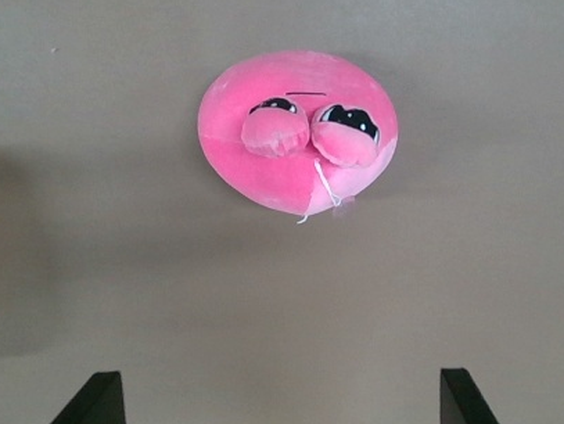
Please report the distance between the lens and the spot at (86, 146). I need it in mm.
around 601 mm
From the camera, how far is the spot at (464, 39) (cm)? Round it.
around 54 cm
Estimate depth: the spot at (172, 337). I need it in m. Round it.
around 0.66 m
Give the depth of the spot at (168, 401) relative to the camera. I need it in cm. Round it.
around 69 cm
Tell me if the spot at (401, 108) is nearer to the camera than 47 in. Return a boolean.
true
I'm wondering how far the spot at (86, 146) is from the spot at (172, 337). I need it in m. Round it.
around 0.25 m
